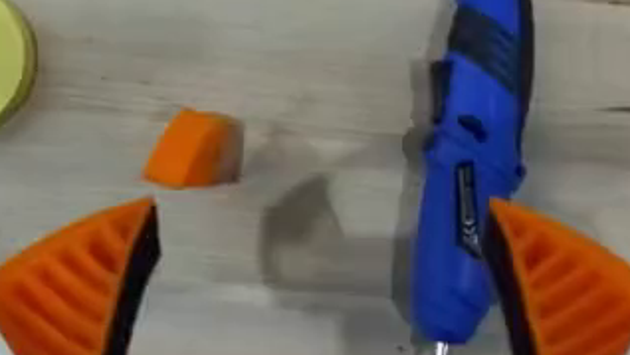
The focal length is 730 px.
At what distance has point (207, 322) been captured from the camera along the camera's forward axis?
420 mm

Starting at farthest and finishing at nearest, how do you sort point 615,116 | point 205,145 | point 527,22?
point 615,116, point 527,22, point 205,145

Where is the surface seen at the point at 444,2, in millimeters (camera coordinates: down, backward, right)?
(-99, -412, 73)

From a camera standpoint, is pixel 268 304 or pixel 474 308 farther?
pixel 268 304

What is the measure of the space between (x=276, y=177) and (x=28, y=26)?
0.560 feet

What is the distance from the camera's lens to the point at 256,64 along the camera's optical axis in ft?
1.37

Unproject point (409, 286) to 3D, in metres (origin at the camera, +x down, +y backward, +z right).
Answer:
(0.062, -0.415, 0.053)

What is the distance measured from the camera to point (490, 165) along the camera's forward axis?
0.37 meters

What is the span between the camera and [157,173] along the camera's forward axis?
333 mm

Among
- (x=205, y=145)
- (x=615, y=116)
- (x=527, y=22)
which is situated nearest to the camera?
(x=205, y=145)

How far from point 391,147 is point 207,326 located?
0.15 m

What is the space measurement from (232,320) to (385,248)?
0.10 m

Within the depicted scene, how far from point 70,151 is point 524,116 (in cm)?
25.7

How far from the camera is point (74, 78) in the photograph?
1.383 feet

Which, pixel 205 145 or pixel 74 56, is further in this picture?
pixel 74 56

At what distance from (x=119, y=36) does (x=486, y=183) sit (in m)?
0.22

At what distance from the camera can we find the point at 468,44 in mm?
379

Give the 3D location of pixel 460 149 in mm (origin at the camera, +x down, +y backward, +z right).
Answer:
(-14, -373, 74)

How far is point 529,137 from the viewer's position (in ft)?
1.35

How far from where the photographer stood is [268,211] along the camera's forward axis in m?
0.42

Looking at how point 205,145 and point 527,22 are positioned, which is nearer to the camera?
point 205,145

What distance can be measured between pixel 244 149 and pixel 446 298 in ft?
0.46

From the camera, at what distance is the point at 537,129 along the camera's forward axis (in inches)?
16.17
